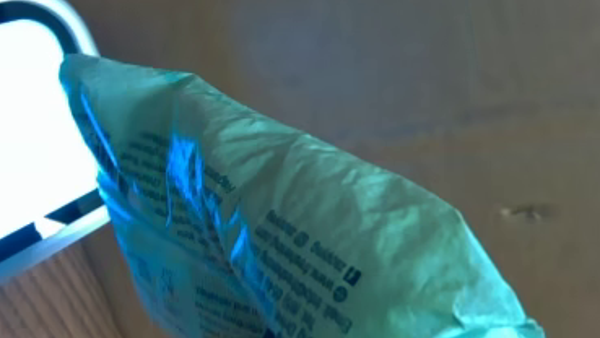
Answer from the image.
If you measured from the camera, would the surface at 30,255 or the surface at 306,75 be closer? The surface at 30,255.
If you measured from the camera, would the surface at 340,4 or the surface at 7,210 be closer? The surface at 7,210.
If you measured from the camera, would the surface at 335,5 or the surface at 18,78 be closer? The surface at 18,78.
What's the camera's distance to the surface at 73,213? 7.3 inches.
